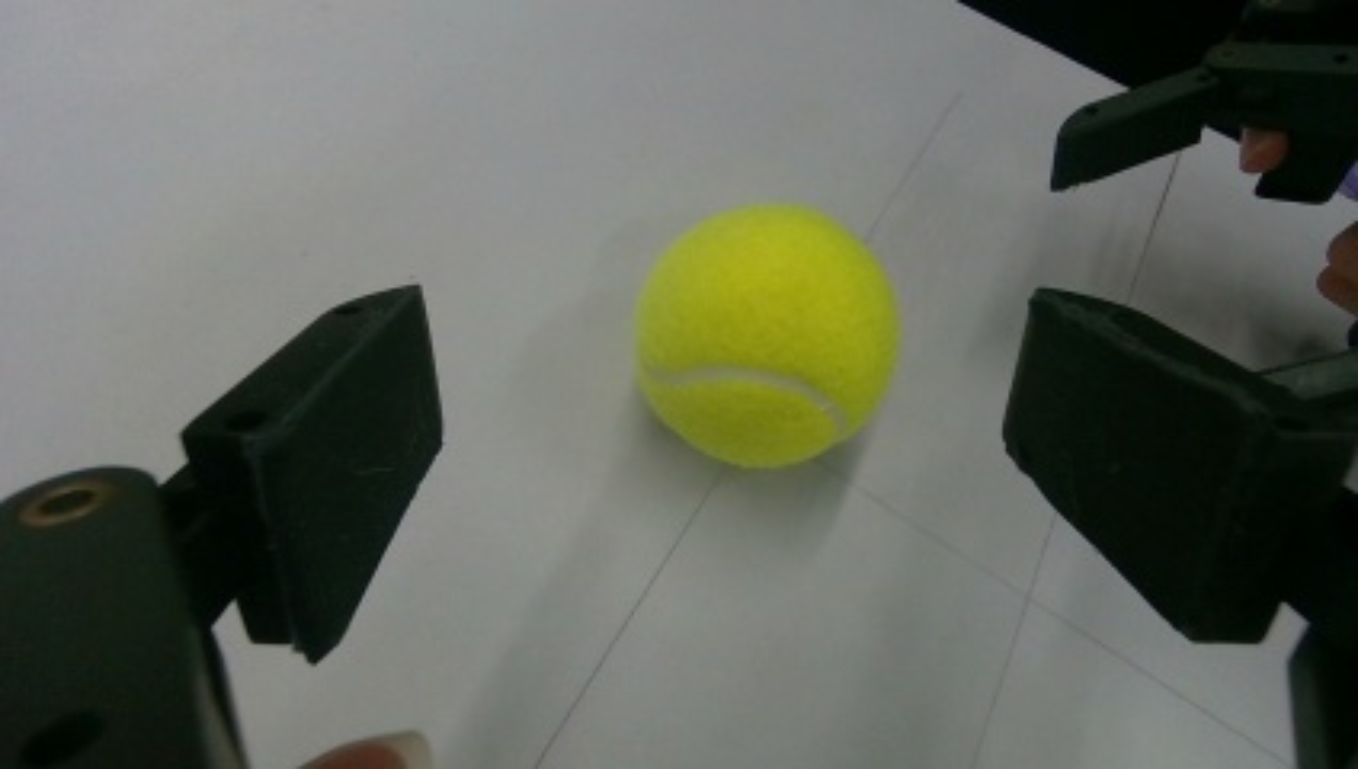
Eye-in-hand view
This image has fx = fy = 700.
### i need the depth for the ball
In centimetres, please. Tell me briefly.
Looks like 14.9 cm.

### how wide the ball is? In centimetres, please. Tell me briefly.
Around 6.2 cm across.

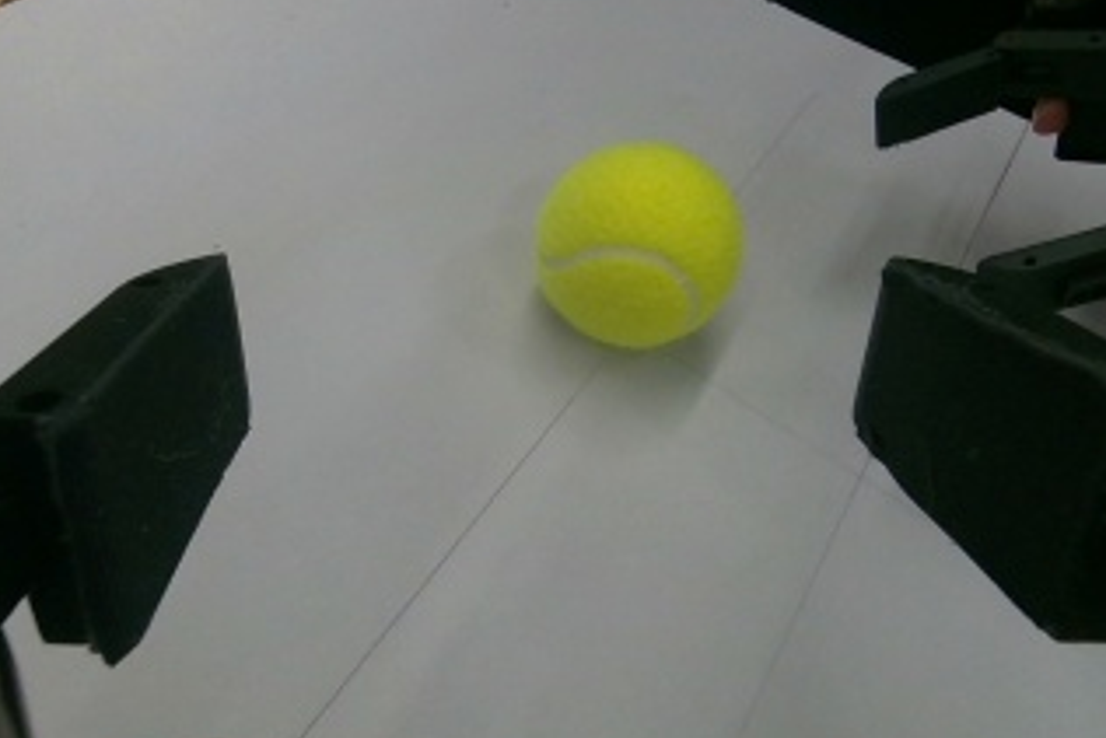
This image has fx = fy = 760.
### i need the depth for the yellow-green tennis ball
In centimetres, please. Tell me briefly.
Looks like 22.1 cm.

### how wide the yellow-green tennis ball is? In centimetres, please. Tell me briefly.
Around 6.2 cm across.

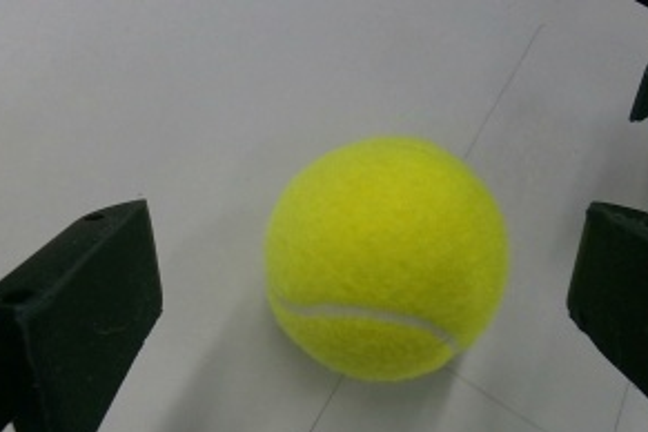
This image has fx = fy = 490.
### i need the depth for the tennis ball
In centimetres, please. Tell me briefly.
Looks like 10.6 cm.

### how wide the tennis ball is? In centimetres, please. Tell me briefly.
Around 6.0 cm across.

